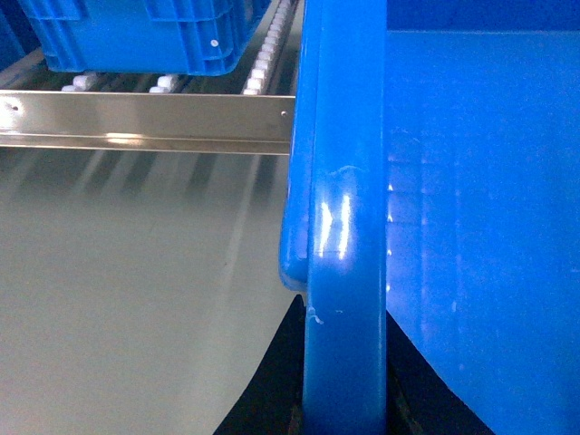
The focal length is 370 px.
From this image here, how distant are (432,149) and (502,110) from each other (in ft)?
0.196

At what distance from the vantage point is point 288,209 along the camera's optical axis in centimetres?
9.4

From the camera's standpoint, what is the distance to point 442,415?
0.062m

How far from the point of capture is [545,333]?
0.217 metres

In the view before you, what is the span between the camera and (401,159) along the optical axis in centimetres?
24.7

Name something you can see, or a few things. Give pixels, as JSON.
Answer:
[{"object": "steel rail", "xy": [145, 119]}]

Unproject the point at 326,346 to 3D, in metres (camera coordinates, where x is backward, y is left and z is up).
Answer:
(-0.067, -0.005, -0.022)

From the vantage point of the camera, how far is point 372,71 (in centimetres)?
7.9

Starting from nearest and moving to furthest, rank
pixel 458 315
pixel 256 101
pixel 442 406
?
pixel 442 406, pixel 458 315, pixel 256 101

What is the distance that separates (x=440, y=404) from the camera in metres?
0.064

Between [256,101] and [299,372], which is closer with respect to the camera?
[299,372]

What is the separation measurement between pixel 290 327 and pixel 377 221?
3.3 centimetres

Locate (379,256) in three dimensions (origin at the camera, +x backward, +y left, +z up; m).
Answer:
(-0.070, -0.015, -0.006)

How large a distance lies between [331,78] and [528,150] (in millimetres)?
221

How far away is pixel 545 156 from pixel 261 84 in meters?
0.443

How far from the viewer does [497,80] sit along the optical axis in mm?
262

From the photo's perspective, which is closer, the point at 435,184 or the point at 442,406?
the point at 442,406

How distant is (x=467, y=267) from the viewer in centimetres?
22.8
